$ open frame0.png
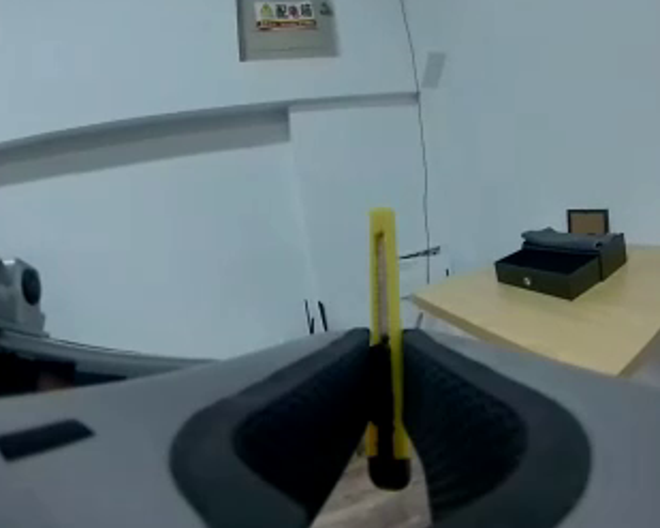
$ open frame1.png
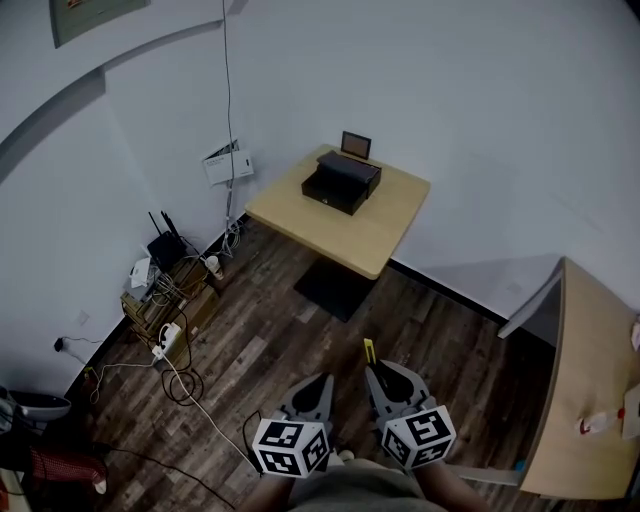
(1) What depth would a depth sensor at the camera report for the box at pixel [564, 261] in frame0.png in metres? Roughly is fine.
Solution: 0.7 metres.
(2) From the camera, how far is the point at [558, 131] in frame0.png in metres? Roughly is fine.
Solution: 0.8 metres.
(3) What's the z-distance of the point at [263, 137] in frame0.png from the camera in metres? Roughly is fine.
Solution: 1.4 metres.
